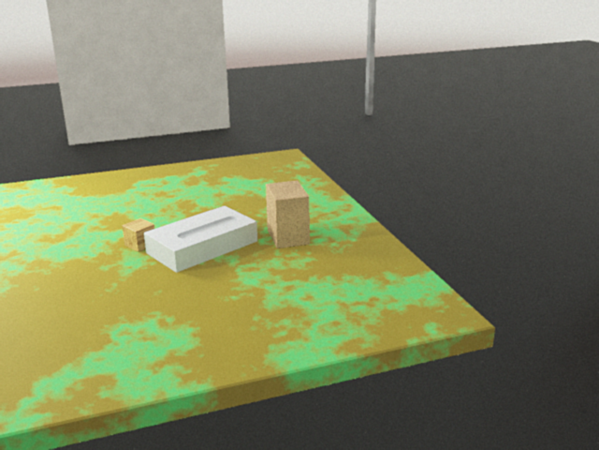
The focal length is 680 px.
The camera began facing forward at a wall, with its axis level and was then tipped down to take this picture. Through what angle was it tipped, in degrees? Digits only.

25

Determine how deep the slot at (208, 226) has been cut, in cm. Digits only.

0.5

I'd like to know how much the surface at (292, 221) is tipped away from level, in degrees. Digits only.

90

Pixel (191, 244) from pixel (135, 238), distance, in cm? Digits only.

9.8

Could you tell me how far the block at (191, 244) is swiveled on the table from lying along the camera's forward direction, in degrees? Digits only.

48

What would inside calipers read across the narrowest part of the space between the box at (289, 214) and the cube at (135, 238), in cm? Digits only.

16.7

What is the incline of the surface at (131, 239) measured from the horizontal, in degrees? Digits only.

90

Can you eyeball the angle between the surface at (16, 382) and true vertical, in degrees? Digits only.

90

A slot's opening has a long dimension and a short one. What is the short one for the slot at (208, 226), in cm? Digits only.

2.2

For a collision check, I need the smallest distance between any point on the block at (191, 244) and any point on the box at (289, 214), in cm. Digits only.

2.2

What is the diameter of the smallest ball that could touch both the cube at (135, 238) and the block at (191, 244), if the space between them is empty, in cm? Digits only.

1.1

